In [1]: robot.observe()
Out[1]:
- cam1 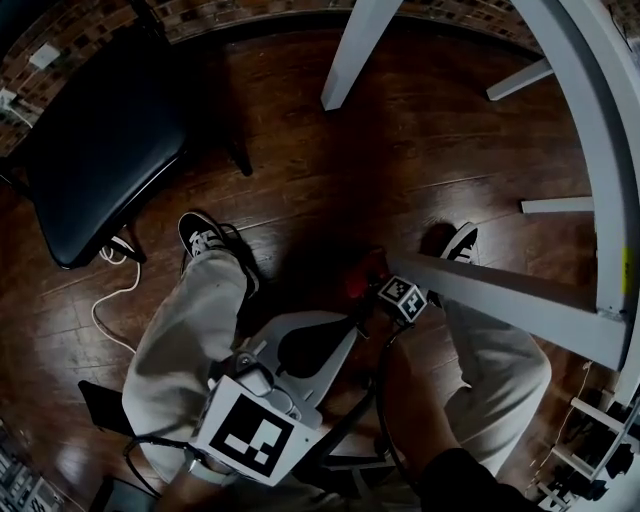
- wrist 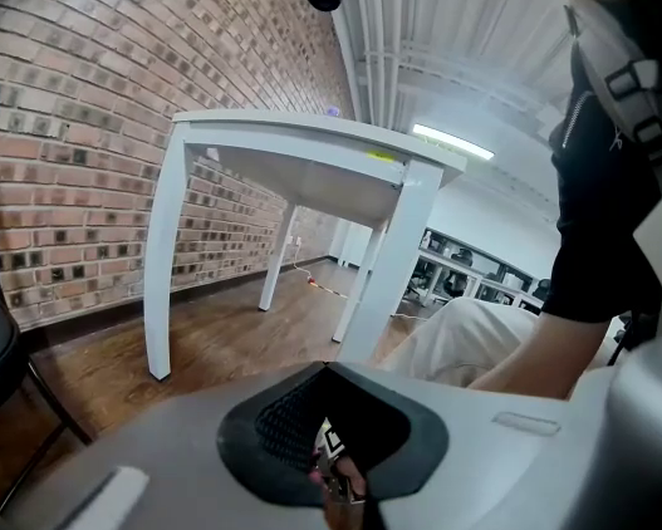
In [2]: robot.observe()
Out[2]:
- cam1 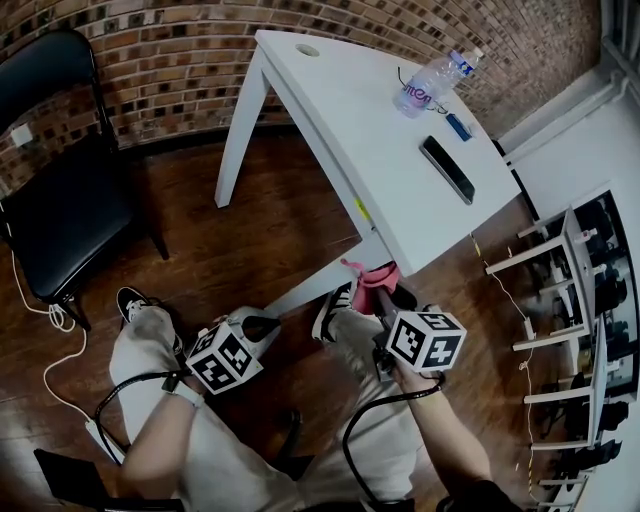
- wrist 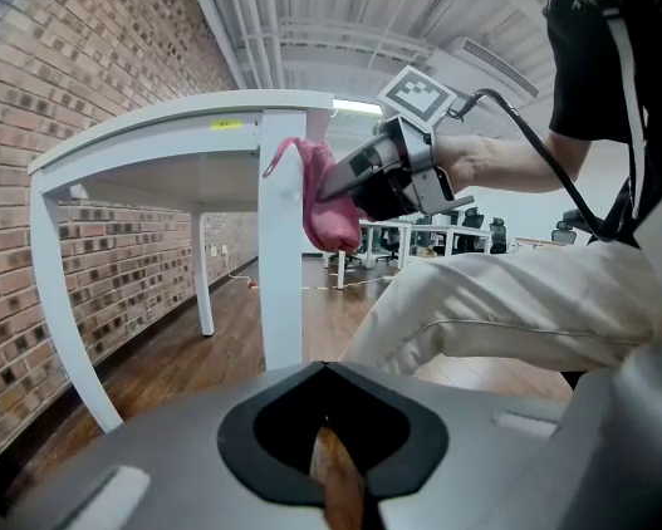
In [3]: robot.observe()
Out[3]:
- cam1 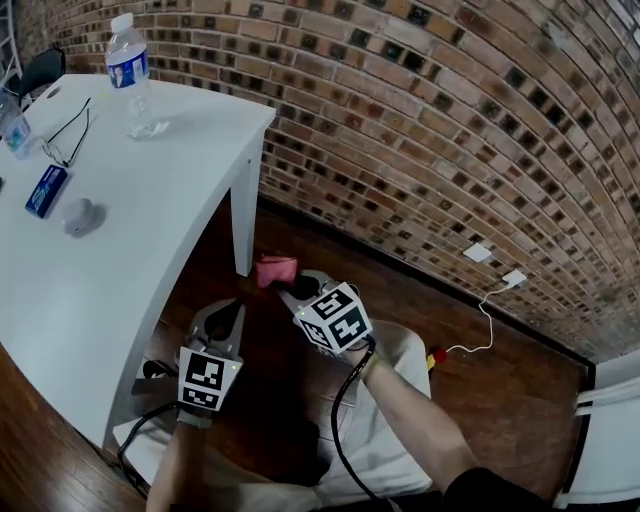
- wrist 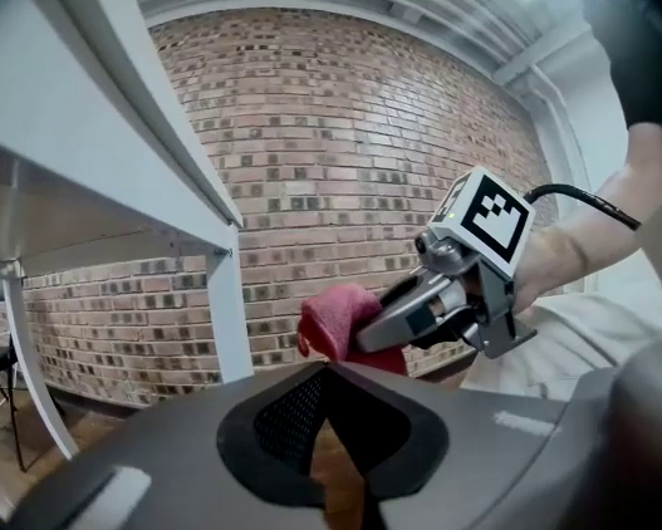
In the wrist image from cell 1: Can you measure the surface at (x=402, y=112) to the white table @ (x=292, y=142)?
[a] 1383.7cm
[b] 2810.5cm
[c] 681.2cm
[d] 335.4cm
d
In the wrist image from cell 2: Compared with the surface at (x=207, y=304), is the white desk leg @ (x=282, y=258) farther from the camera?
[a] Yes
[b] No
b
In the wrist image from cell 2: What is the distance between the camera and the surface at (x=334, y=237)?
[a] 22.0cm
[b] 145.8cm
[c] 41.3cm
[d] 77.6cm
a
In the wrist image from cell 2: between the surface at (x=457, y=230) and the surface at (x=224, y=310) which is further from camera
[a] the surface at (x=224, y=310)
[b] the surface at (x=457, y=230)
b
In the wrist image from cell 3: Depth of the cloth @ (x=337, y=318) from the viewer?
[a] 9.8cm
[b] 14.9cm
b
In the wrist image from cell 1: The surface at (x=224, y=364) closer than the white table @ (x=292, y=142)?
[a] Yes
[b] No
b
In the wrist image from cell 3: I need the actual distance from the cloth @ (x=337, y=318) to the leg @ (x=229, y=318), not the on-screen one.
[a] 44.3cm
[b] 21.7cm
b
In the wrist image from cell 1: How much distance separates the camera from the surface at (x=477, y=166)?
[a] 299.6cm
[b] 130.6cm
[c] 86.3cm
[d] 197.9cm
a
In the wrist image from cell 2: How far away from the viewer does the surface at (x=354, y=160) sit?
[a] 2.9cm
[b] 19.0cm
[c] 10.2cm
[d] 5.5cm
b
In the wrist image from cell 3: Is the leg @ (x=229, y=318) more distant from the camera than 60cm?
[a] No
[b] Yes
a
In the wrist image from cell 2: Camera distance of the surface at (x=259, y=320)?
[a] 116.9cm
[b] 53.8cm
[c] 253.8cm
a
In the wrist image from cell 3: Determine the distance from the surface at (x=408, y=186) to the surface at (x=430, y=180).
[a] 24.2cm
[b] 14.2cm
b
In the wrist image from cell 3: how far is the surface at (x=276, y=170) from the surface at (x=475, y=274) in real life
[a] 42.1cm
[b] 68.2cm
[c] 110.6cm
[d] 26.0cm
b
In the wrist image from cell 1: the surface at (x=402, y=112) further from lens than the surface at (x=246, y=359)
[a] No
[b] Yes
b
